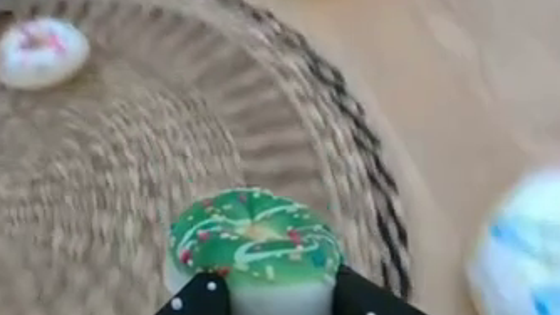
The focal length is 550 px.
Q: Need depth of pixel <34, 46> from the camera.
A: 27.1 centimetres
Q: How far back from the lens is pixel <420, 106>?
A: 26.7 centimetres
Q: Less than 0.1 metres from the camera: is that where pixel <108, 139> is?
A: nope
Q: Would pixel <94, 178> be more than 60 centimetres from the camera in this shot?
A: nope
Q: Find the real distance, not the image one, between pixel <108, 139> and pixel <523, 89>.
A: 19.8 centimetres
